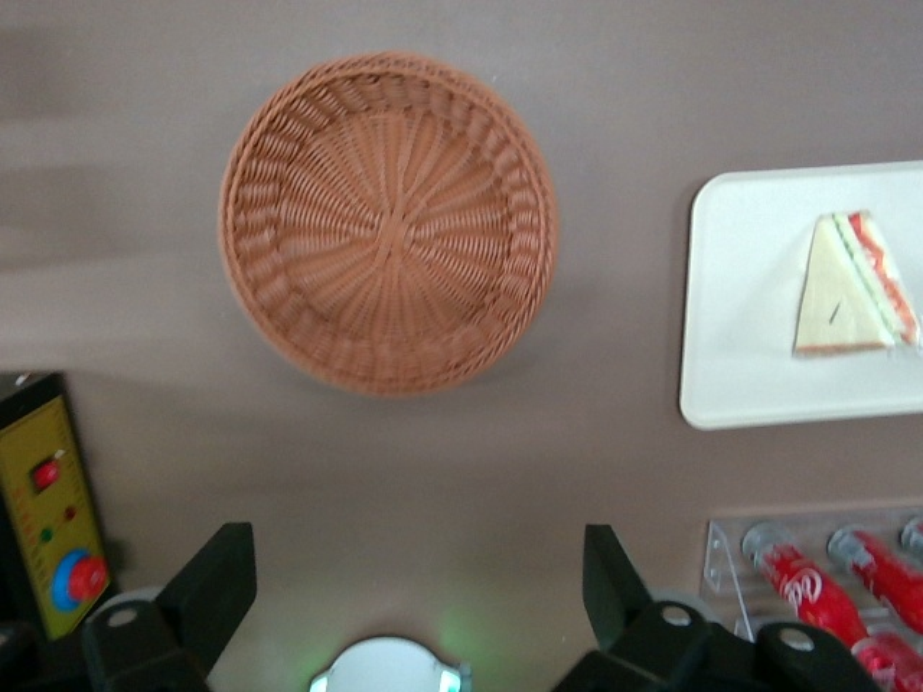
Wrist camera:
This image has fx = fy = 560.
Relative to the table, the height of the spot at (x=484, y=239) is 0.7 in.
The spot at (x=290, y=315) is 1.1 in above the table.
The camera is 21.6 in above the table.
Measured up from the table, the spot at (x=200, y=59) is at 0.0 in.
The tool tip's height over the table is 16.1 in.
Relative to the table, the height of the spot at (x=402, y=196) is 0.6 in.
